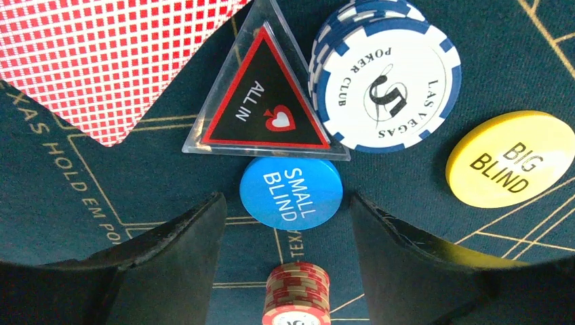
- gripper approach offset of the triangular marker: 0.7 cm.
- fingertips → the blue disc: 1.0 cm.
